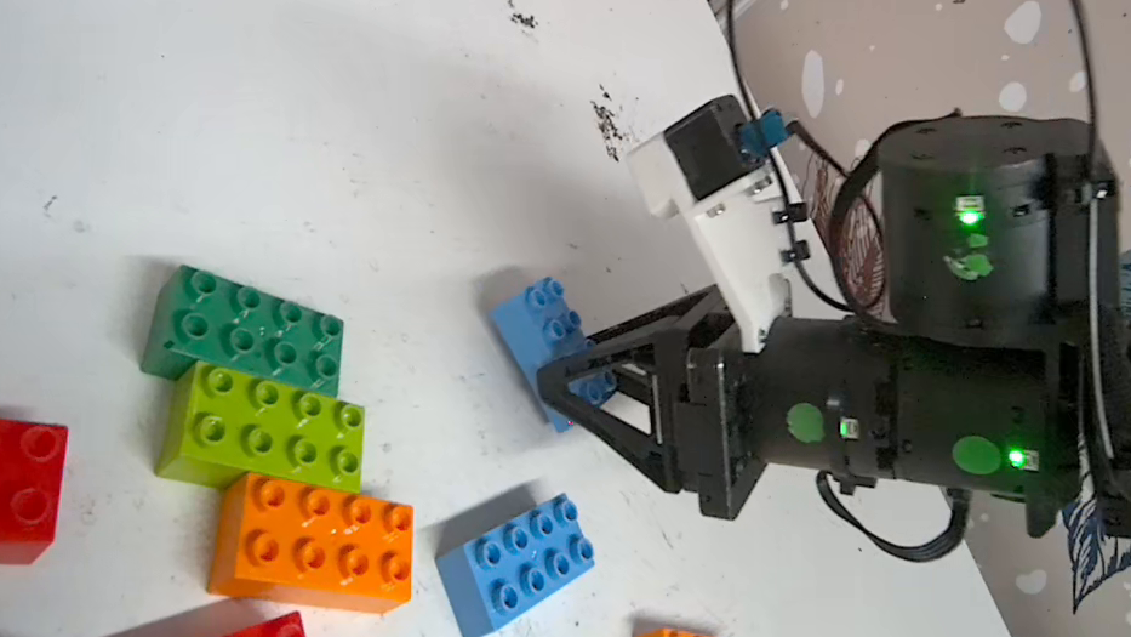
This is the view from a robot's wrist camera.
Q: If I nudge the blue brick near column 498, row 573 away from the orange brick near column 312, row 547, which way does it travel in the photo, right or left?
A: right
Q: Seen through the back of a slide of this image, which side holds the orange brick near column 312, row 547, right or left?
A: right
